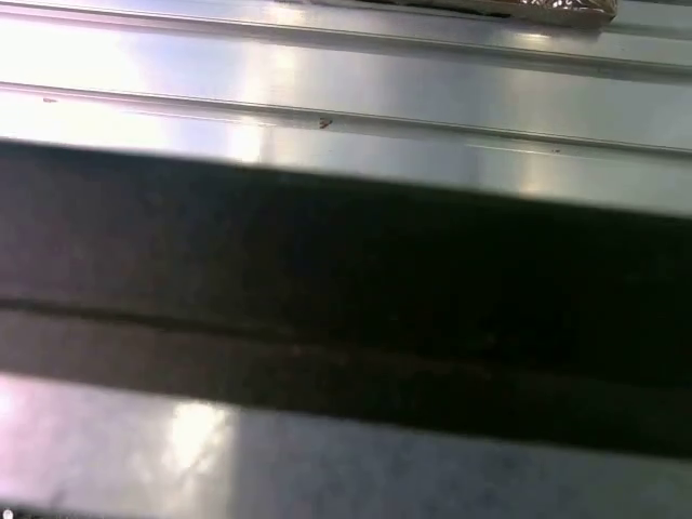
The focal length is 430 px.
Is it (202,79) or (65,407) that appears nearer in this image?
(65,407)

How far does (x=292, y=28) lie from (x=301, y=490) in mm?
204

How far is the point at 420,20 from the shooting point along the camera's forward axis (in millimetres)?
204

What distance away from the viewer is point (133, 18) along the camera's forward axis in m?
0.20

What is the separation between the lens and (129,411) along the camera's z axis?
173 mm

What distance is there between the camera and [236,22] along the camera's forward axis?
0.661 feet

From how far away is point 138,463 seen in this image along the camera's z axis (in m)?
0.17

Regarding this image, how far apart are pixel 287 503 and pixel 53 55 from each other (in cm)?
22.6

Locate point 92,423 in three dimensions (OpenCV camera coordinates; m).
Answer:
(-0.102, 0.064, 0.172)

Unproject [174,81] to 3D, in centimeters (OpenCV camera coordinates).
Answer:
(-8.0, -8.7, 20.2)

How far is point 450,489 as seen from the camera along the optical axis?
16.6cm

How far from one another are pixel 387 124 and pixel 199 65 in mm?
94

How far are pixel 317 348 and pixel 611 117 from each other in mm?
174

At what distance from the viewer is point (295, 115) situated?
0.20 meters

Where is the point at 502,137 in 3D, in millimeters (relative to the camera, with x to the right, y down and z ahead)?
(75, -61, 203)

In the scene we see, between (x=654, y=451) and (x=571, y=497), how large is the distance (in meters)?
0.04

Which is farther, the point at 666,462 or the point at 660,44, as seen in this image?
the point at 660,44

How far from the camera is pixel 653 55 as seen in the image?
0.663 ft

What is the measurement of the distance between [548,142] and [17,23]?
0.26 m

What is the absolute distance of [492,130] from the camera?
0.20 meters

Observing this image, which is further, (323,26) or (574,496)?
(323,26)
